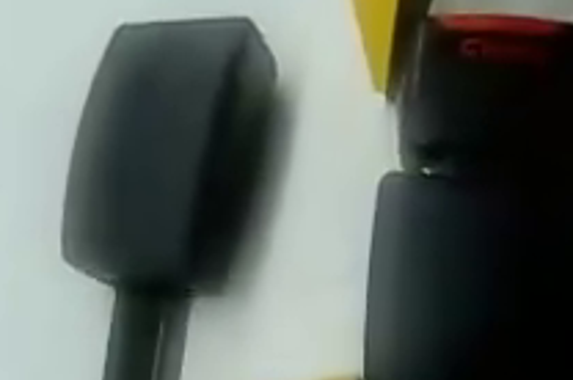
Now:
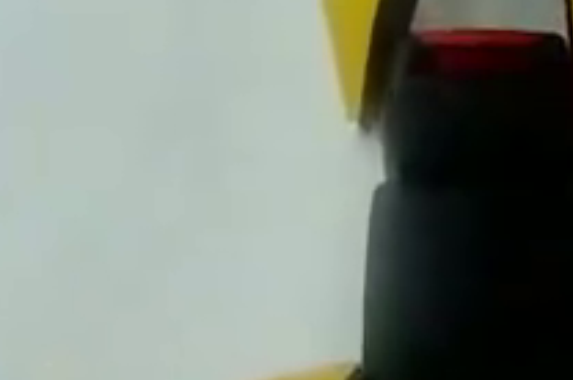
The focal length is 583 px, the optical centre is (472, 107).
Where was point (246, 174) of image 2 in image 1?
[84, 40]
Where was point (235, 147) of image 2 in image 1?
[84, 22]
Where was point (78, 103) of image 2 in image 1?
out of view
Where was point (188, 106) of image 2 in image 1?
out of view
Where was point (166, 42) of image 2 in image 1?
out of view
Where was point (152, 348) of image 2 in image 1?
out of view
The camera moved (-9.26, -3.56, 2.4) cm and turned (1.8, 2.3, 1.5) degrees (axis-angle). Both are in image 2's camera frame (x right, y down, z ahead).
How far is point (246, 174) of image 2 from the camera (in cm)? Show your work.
Same point in image 1: (84, 40)
Lens distortion: too large to triangulate
Depth by eye: about 15.9 cm
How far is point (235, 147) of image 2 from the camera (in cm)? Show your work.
Same point in image 1: (84, 22)
Lens distortion: too large to triangulate
Depth by eye: about 16.4 cm
